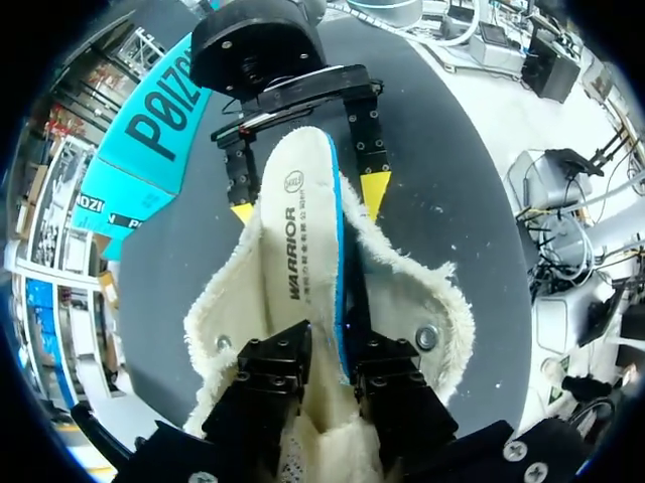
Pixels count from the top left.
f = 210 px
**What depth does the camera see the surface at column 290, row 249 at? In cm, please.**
11.7 centimeters

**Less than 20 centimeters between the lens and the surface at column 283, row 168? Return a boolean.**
true

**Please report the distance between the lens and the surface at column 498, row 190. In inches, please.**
5.5 inches

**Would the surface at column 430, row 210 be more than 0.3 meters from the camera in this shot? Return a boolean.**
false

